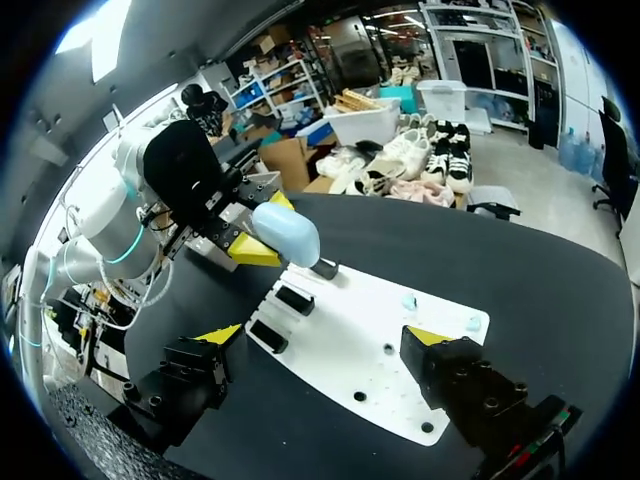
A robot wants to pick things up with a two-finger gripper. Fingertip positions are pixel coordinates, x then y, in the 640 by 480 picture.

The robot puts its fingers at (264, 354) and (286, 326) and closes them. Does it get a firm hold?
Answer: Yes

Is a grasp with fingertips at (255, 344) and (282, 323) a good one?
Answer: Yes

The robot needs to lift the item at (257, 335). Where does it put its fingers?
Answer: [[263, 351], [283, 326]]

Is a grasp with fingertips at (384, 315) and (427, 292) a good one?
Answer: Yes

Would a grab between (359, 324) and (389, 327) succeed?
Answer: No

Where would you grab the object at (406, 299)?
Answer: [[393, 308], [423, 309]]

